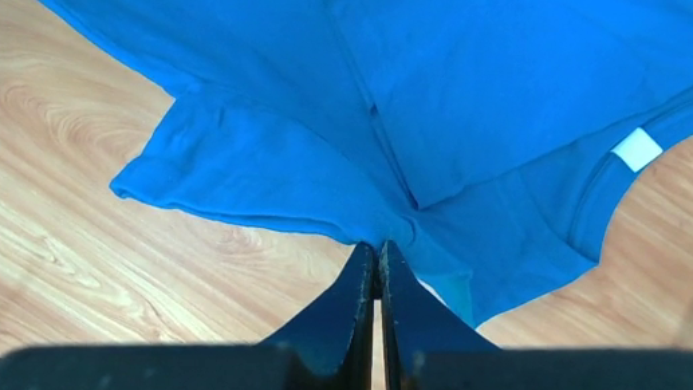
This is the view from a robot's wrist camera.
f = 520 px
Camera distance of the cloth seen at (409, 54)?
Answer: 35.2 cm
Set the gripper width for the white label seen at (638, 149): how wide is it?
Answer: 2.3 cm
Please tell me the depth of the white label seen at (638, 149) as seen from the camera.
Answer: 35.2 cm
